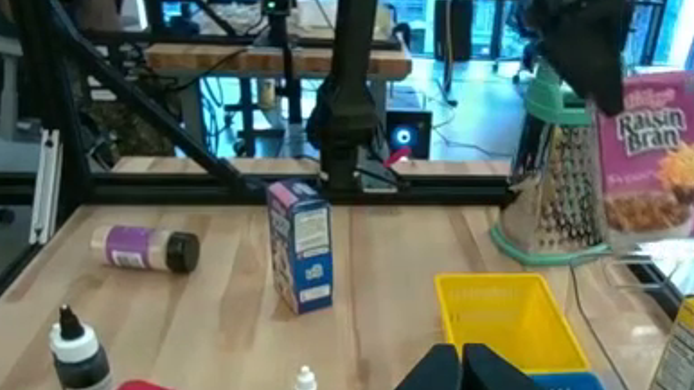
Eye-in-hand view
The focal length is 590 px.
Is the pink Raisin Bran carton at pixel (653, 135) or is the box at pixel (297, 207) the farther one from the camera?
the box
What's the grasp width for the box at pixel (297, 207)?
0.063 m
Find the real distance, not the image one, between the pink Raisin Bran carton at pixel (653, 135) and the box at pixel (297, 207).
0.317 m
